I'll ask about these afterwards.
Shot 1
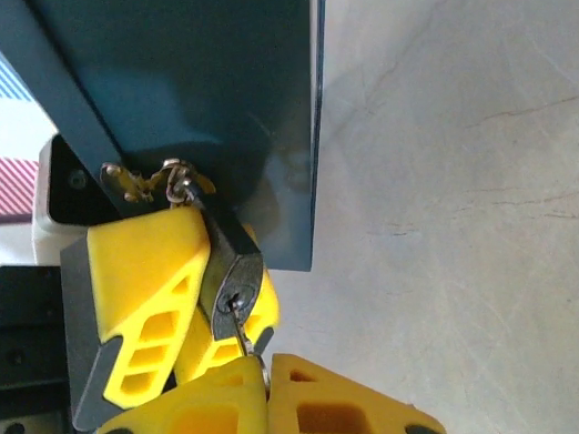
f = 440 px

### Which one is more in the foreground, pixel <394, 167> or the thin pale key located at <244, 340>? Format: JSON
{"estimate": "thin pale key located at <244, 340>"}

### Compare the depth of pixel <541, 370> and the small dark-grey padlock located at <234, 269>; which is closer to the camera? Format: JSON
{"estimate": "small dark-grey padlock located at <234, 269>"}

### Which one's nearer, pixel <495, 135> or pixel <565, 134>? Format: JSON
{"estimate": "pixel <565, 134>"}

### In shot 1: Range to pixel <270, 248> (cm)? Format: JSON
{"estimate_cm": 18.5}

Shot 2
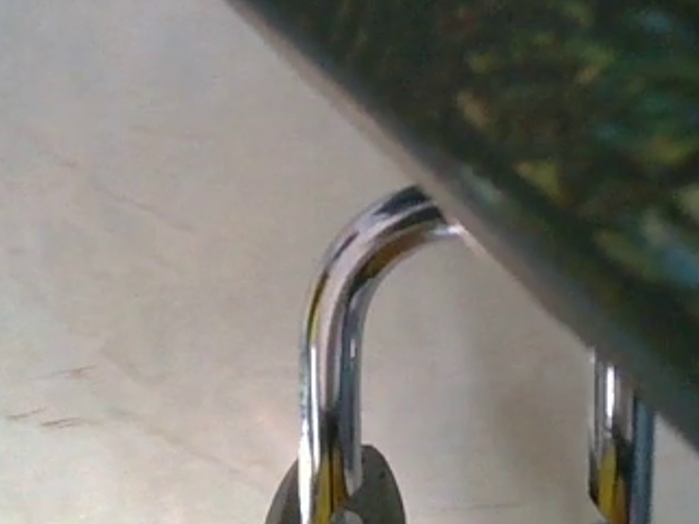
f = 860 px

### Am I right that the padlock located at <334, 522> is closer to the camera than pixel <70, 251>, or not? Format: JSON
{"estimate": true}

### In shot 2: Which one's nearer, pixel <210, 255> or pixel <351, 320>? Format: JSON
{"estimate": "pixel <351, 320>"}

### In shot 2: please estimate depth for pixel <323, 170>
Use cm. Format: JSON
{"estimate_cm": 12.2}

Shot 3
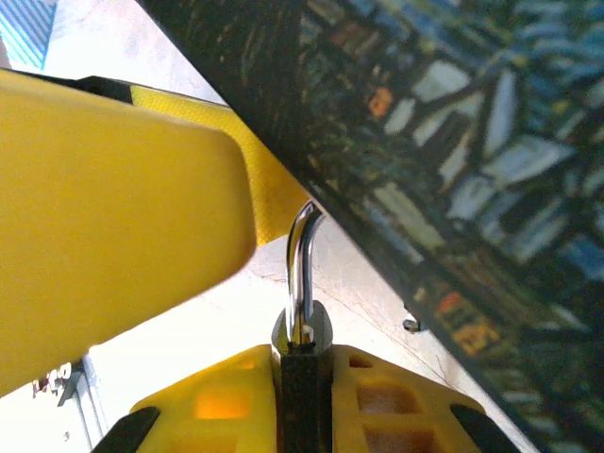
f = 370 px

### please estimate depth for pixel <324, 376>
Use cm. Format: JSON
{"estimate_cm": 7.3}

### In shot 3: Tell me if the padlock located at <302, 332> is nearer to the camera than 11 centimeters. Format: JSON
{"estimate": true}

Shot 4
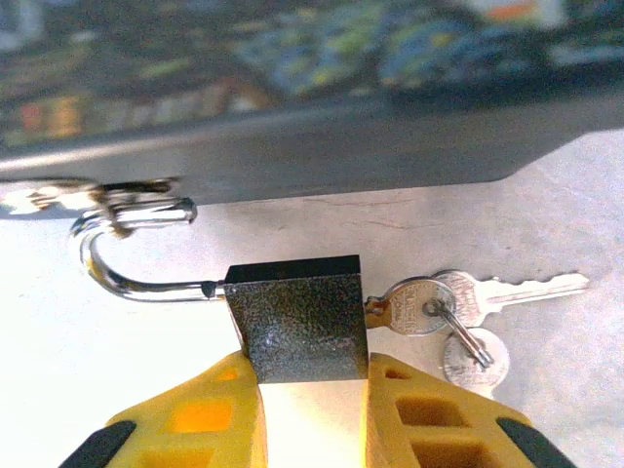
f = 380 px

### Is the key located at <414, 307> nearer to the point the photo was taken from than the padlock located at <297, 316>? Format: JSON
{"estimate": false}

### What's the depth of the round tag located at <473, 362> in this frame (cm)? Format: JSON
{"estimate_cm": 9.7}

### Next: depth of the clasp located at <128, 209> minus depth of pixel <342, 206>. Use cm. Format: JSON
{"estimate_cm": -3.3}

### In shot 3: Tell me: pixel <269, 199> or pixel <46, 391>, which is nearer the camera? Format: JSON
{"estimate": "pixel <269, 199>"}

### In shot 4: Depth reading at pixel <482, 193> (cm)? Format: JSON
{"estimate_cm": 9.6}

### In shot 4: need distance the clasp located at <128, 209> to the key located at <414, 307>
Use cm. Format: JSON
{"estimate_cm": 7.2}

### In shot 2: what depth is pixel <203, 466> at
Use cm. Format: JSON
{"estimate_cm": 13.4}

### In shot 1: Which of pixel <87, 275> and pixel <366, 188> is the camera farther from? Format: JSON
{"estimate": "pixel <366, 188>"}

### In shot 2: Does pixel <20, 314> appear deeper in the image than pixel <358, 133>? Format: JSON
{"estimate": true}

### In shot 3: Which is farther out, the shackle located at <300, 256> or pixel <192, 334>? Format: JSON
{"estimate": "pixel <192, 334>"}

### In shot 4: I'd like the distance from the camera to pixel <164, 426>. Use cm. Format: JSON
{"estimate_cm": 6.3}

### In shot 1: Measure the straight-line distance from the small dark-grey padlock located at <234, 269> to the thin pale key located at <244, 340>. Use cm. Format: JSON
{"estimate_cm": 2.3}

